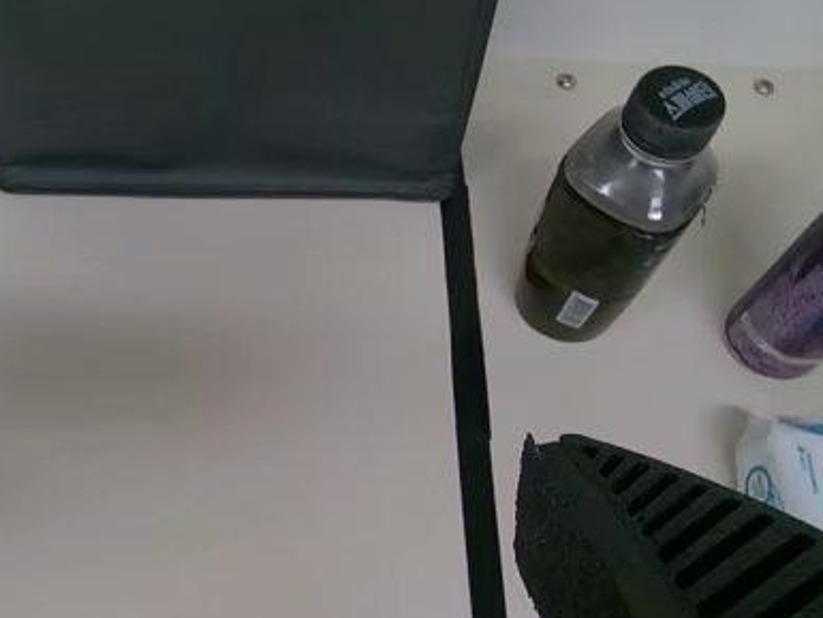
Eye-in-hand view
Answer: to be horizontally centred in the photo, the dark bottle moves left.
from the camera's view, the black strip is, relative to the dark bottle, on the left.
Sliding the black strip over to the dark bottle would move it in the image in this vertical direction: up.
